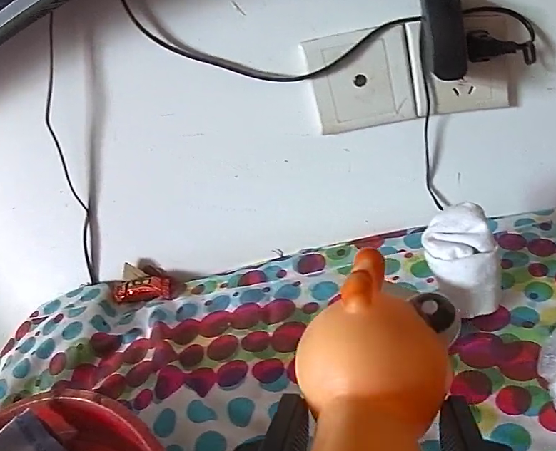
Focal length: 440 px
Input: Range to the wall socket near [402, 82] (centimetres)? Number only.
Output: 35.2
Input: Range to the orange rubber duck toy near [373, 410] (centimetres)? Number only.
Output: 8.6
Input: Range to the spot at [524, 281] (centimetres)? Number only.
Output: 31.8
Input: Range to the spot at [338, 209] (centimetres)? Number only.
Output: 42.7
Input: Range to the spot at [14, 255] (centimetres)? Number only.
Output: 49.0
